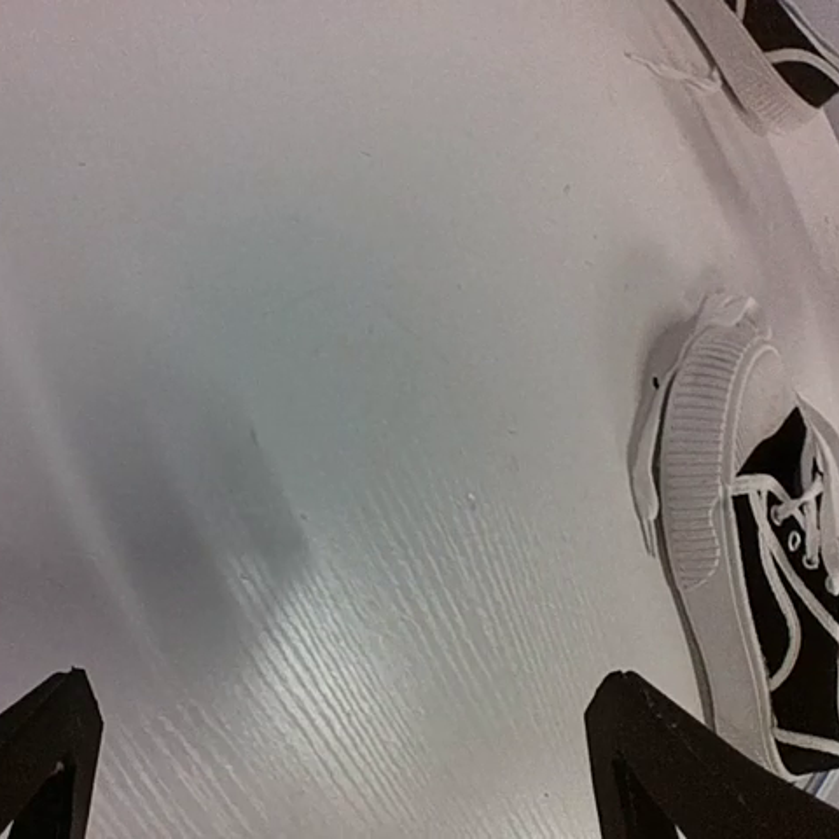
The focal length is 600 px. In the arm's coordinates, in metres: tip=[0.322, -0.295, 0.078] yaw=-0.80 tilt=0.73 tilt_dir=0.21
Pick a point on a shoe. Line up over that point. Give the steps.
Shoe: pixel (740, 458)
Where the gripper would land: (240, 626)
Error right in the picture: about 0.187 m
Error up in the picture: about 0.047 m
Picture right, in the arm's axes = (cos(yaw), sin(yaw)) = (cos(-0.80), sin(-0.80)) = (0.697, -0.717)
Picture up, in the arm's axes = (-sin(yaw), cos(yaw)) = (0.717, 0.697)
Move = error right * picture right + error up * picture up = 0.187 * (0.697, -0.717) + 0.047 * (0.717, 0.697) = (0.164, -0.101) m
New position = tip + move = (0.322, -0.295) + (0.164, -0.101) = (0.486, -0.396) m
Length of the move = sqrt(0.164^2 + (-0.101)^2) = 0.193 m
Lined up before the move (within 0.02 m)? 0.193 >= 0.02, so no
